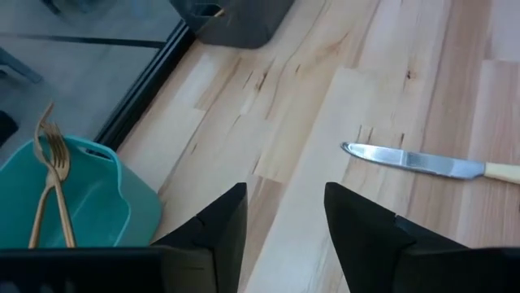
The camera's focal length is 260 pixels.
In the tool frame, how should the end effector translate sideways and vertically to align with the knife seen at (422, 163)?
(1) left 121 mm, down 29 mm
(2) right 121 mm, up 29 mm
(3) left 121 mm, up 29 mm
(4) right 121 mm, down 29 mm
(4)
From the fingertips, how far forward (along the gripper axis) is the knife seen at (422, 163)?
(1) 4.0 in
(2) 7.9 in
(1)
